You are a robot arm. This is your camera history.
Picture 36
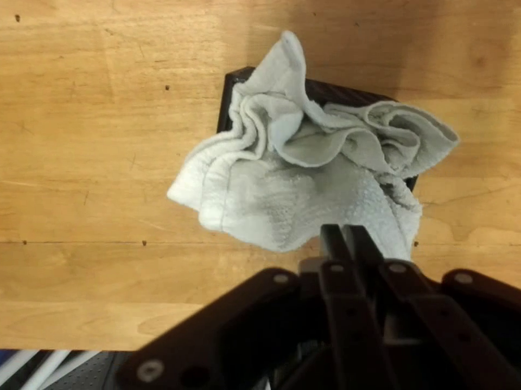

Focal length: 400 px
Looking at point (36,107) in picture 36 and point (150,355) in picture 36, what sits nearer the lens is point (150,355) in picture 36.
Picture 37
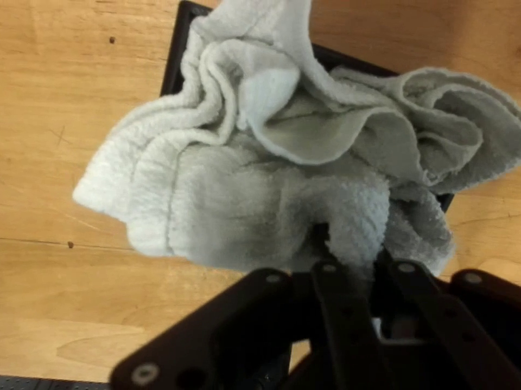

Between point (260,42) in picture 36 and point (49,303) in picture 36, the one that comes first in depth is point (260,42) in picture 36.
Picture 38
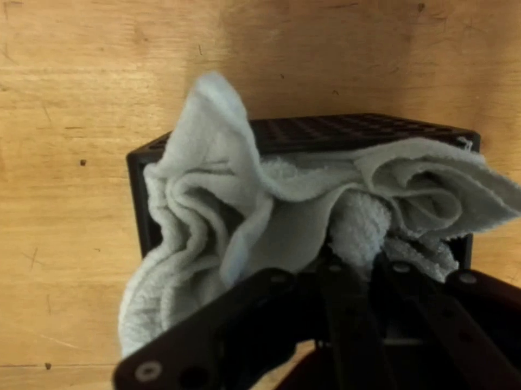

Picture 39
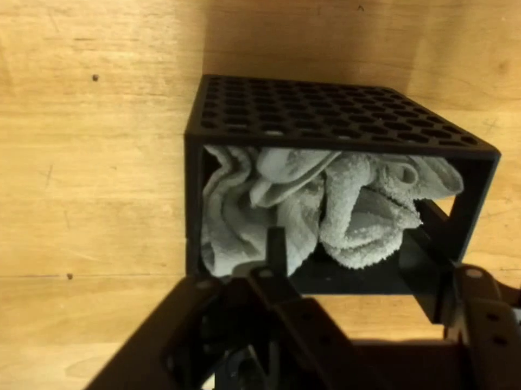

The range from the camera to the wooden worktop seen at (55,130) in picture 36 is 15.8 inches.
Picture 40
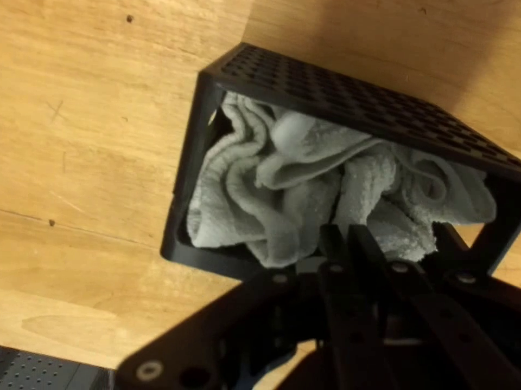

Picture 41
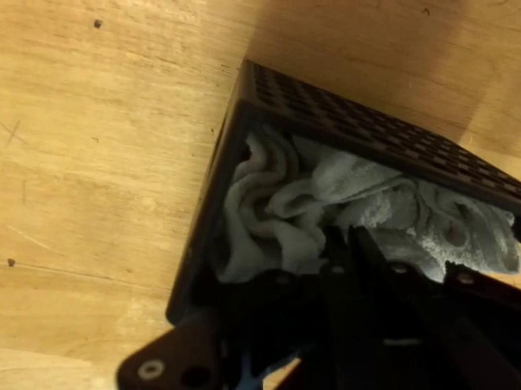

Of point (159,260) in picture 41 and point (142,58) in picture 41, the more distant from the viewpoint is point (159,260) in picture 41.
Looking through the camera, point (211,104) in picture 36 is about 15.0 inches away.
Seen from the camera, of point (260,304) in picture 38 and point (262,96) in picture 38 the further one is point (262,96) in picture 38.
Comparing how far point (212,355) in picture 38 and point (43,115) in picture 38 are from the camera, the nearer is point (212,355) in picture 38.
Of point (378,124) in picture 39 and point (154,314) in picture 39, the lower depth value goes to point (154,314) in picture 39.
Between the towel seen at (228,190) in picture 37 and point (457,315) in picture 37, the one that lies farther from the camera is the towel seen at (228,190) in picture 37.
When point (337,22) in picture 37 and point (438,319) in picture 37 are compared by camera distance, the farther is point (337,22) in picture 37.
